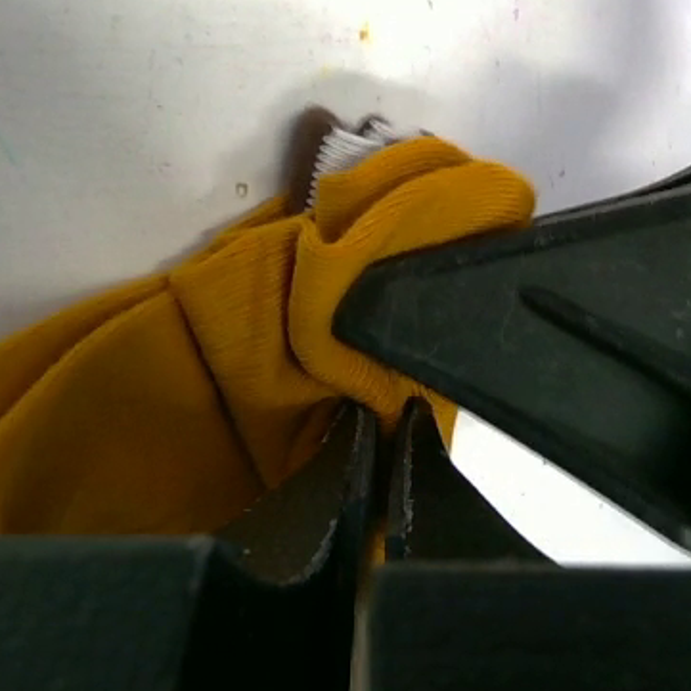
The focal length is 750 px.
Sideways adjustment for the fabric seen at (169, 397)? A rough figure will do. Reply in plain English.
For the fabric: 0.04 m left.
